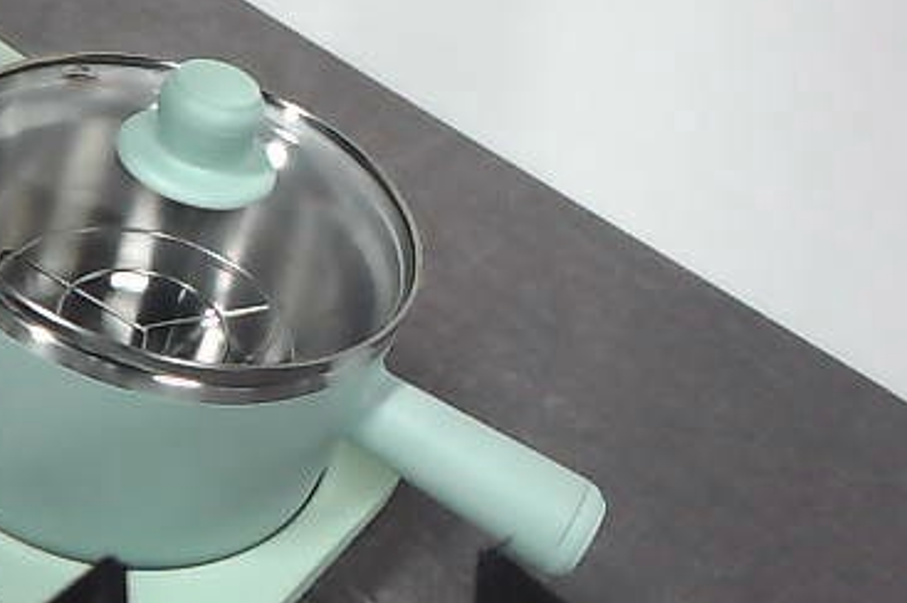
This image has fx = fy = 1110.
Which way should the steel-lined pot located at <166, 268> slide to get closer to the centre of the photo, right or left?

right

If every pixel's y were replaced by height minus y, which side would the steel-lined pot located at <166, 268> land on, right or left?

left

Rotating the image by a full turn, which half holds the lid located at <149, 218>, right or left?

left

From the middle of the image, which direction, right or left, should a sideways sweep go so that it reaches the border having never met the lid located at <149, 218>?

right

